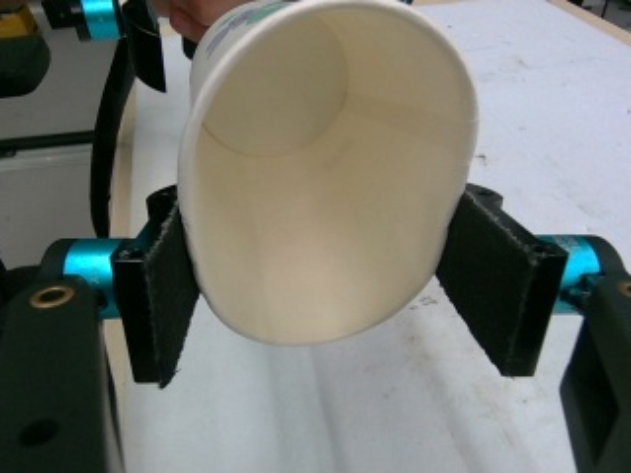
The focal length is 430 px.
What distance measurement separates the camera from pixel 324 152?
0.463 ft

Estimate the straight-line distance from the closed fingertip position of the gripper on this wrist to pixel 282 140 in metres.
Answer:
0.052

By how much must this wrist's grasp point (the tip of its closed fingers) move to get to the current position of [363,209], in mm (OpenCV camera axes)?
(13, -14, 10)

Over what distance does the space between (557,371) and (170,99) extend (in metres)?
0.354

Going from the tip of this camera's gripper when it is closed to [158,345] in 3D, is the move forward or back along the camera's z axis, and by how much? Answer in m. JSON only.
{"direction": "back", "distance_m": 0.036}

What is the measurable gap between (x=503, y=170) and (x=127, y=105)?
1.047 ft

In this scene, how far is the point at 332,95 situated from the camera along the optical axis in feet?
0.443

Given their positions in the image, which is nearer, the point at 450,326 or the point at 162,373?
the point at 162,373

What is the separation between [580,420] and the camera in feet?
0.244

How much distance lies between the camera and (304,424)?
0.628ft

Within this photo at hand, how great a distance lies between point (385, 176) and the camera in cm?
11.8

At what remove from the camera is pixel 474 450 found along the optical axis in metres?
0.187

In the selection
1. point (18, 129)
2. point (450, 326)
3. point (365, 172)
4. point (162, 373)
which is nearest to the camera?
point (162, 373)

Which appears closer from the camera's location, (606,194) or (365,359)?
(365,359)

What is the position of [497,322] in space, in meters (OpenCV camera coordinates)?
(0.036, 0.017, 0.087)

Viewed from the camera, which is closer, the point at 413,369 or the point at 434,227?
the point at 434,227

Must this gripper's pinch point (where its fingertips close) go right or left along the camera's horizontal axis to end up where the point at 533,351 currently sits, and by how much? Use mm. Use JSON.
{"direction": "right", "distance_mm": 40}

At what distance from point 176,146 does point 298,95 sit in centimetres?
22.6

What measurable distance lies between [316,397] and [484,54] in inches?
15.81

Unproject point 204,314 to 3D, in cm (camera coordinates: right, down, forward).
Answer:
(-6.1, 4.2, 22.9)

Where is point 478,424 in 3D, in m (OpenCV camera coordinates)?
(0.072, 0.084, 0.195)

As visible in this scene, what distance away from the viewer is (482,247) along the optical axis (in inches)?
3.64

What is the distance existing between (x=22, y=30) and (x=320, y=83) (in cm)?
234.5

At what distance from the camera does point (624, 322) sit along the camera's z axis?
67mm

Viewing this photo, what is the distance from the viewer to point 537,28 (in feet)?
1.632

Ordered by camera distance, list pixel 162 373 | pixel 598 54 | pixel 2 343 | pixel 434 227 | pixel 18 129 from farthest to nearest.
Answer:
1. pixel 18 129
2. pixel 598 54
3. pixel 434 227
4. pixel 162 373
5. pixel 2 343

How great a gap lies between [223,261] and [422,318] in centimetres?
15.9
